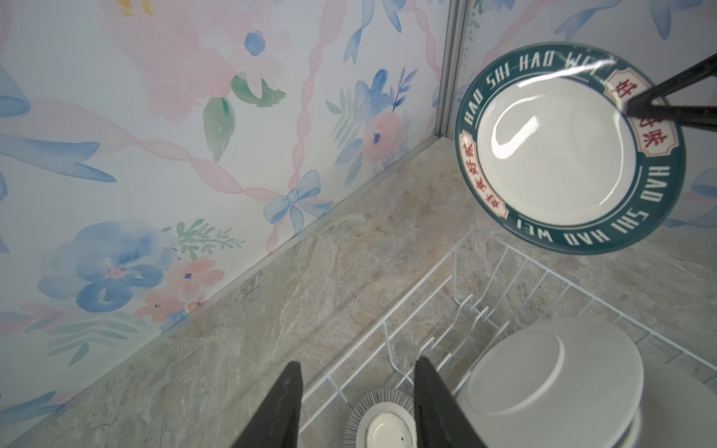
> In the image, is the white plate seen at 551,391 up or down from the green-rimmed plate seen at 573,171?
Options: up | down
down
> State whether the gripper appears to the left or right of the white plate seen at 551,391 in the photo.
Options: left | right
left
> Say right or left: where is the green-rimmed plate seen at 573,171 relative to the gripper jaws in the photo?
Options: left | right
right
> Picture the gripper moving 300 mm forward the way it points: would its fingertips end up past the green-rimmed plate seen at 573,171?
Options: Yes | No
Yes
